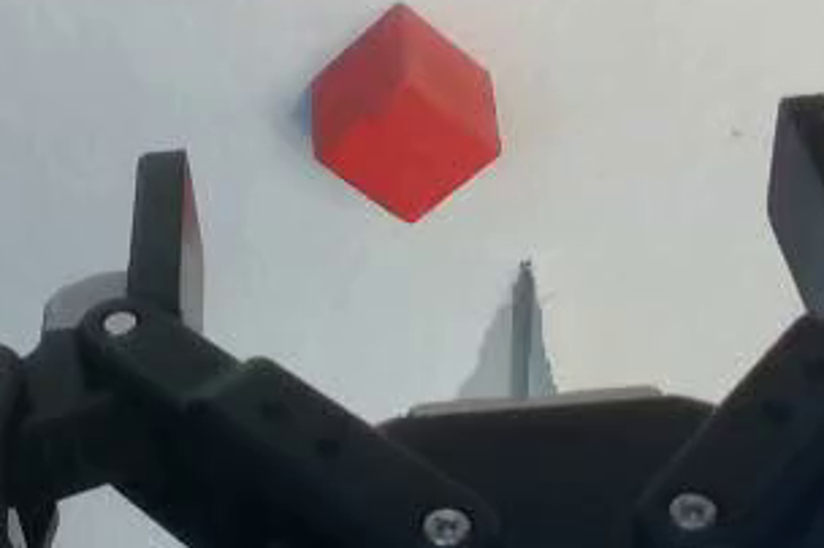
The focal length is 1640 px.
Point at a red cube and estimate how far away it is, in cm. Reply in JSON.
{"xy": [402, 109], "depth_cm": 58.0}
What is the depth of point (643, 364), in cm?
74.5
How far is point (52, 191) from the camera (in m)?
0.68
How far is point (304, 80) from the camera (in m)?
0.64
